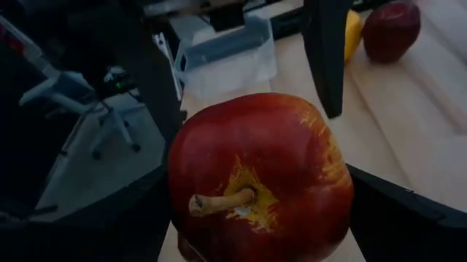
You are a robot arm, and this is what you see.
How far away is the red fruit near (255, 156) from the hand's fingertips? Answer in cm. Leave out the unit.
3.4
